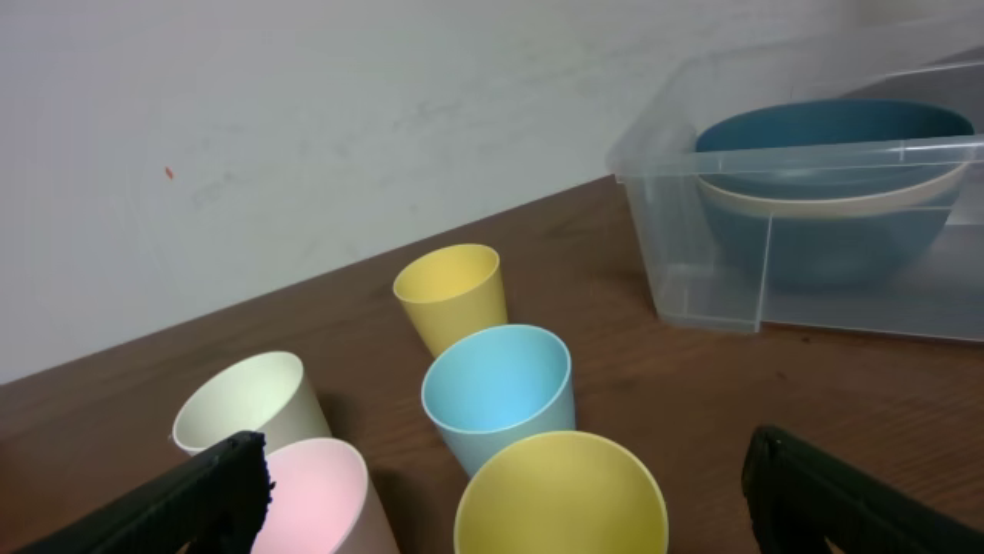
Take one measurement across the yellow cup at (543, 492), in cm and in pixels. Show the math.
True size ≈ 7.6 cm
Edges: (465, 492), (660, 492)
Size in pixels = 660 − 465 = 195 px
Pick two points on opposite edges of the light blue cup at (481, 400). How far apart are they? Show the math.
True size ≈ 7.8 cm
Edges: (434, 422), (569, 360)
Size in pixels = √((569 − 434)² + (422 − 360)²) = 149 px
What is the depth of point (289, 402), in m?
0.285
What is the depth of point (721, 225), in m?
0.320
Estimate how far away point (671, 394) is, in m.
0.330
